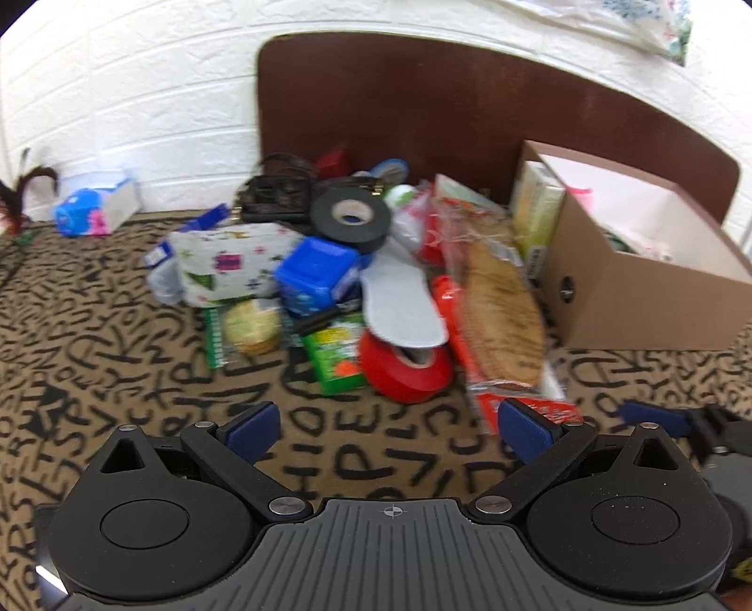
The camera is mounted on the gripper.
the blue box @ (317, 274) width (real) (centimeters): 7.3
the blue box @ (317, 274) distance to camera (centimeters): 27.0
